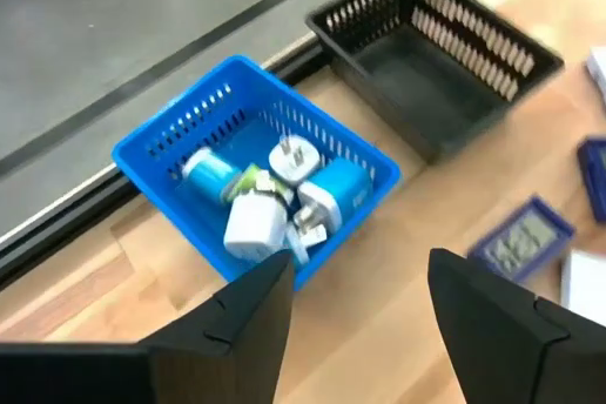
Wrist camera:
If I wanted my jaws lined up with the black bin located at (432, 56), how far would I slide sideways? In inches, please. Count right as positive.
+3.0
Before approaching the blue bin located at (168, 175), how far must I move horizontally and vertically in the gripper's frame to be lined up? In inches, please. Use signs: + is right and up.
(-5.0, -1.0)
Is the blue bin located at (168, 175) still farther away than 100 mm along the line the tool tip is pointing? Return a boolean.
True
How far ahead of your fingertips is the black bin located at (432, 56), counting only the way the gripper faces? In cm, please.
24.8
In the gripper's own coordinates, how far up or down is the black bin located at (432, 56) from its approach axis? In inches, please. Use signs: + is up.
+2.2
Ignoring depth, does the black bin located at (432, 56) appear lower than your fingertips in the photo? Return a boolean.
False
